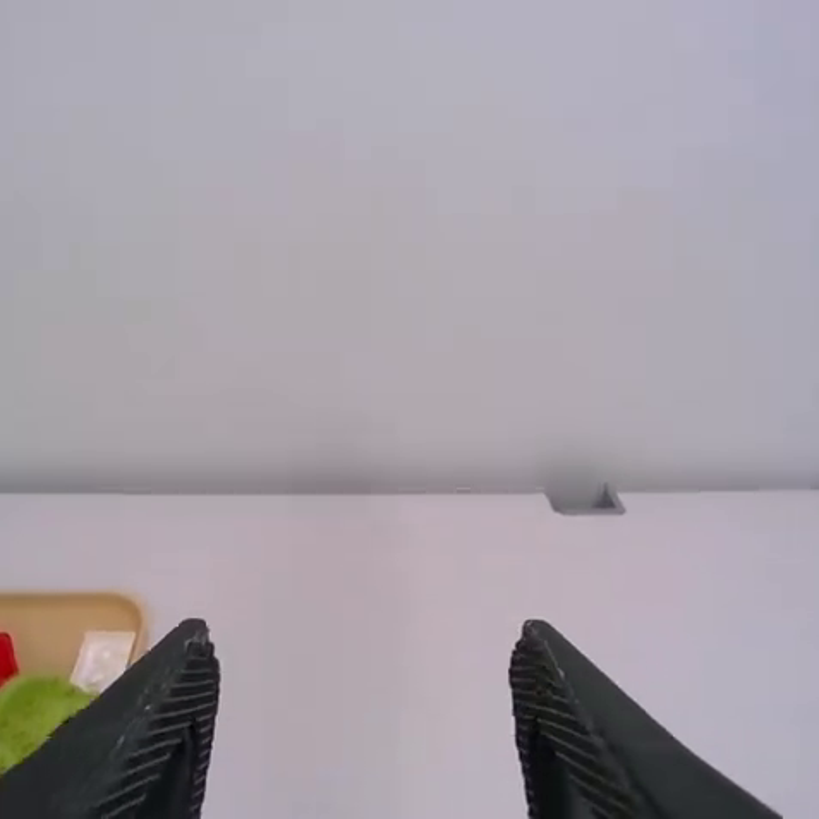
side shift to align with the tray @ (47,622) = left 21.5 cm
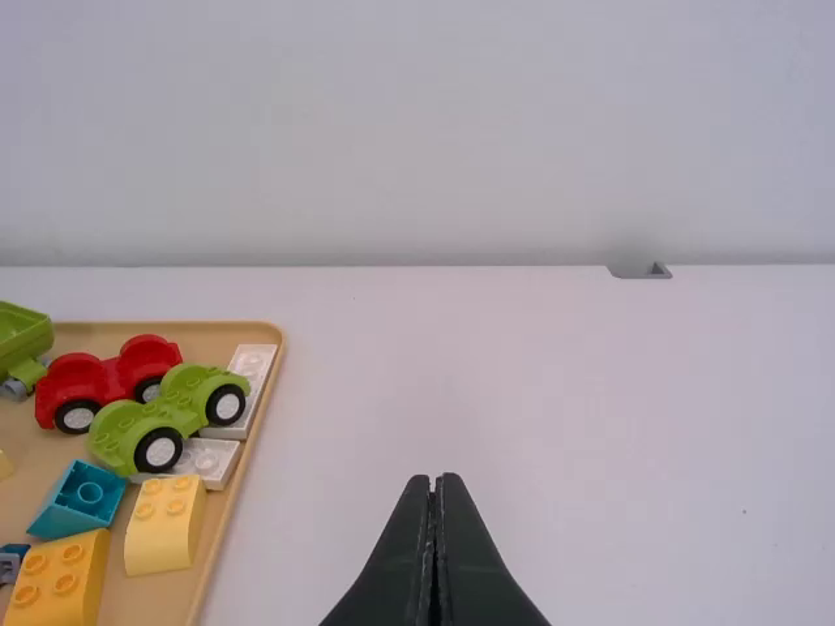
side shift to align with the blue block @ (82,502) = left 19.1 cm
